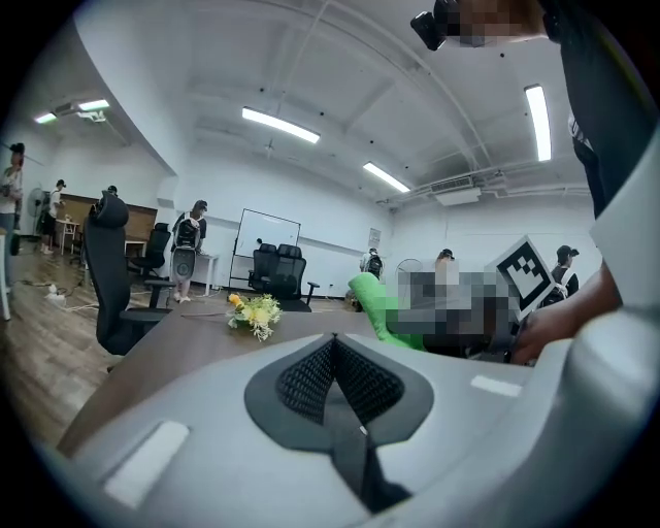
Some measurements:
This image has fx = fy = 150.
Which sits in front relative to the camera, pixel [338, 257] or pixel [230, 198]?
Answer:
pixel [230, 198]
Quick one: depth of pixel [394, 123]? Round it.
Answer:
approximately 2.0 meters
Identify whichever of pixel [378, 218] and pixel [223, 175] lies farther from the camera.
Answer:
pixel [378, 218]
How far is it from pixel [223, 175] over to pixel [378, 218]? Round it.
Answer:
approximately 4.2 meters
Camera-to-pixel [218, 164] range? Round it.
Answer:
approximately 2.5 meters
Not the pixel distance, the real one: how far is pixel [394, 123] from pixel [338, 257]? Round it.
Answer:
approximately 3.1 meters
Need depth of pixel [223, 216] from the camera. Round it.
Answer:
approximately 2.7 meters
